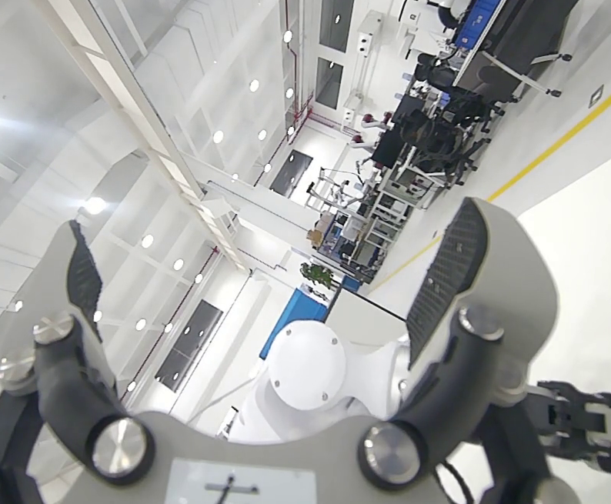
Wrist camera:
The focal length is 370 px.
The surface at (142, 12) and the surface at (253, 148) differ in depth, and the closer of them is the surface at (142, 12).
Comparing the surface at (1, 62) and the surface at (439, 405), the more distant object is the surface at (1, 62).
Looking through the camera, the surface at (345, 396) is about 0.42 metres away.
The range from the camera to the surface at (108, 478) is 0.07 metres.
